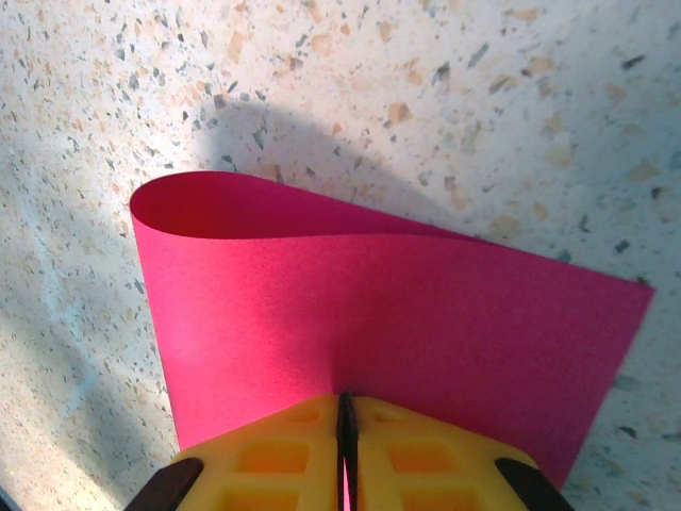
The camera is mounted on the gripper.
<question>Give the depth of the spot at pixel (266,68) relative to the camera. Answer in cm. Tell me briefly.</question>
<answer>The depth is 7.7 centimetres.</answer>
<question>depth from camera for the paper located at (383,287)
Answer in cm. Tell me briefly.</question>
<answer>The depth is 7.5 centimetres.</answer>
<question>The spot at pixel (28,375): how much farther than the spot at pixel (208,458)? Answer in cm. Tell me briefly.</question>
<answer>Estimated 14.9 centimetres.</answer>
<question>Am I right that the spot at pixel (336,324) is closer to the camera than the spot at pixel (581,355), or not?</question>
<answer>no</answer>
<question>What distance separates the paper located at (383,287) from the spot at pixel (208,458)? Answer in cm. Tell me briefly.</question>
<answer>It's about 4.0 centimetres.</answer>
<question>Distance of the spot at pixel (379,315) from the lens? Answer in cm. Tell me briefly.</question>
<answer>7.8 centimetres.</answer>
